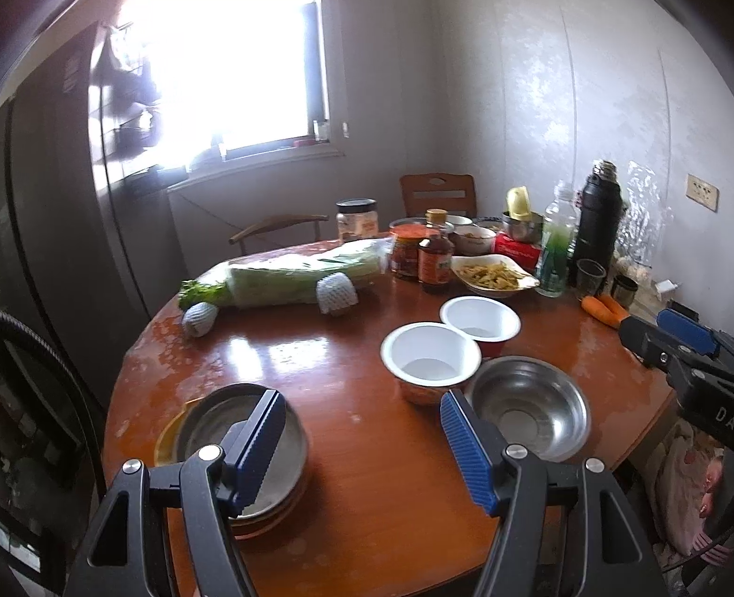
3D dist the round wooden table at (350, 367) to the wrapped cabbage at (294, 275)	19.4 cm.
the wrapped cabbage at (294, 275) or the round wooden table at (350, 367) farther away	The wrapped cabbage.
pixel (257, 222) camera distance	130.7 cm.
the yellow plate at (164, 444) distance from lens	19.9 cm.
